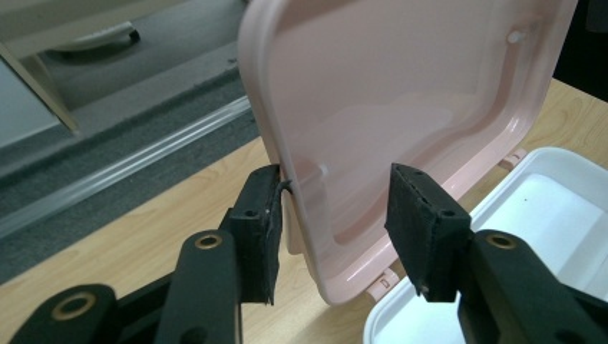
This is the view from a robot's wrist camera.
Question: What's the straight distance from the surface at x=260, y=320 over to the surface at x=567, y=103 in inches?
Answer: roughly 20 inches

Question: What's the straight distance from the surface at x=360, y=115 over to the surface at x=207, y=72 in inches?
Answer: roughly 57 inches

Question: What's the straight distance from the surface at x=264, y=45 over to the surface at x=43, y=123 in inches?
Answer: roughly 58 inches

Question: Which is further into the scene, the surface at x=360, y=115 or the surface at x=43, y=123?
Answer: the surface at x=43, y=123

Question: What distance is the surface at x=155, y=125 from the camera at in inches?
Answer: roughly 49 inches

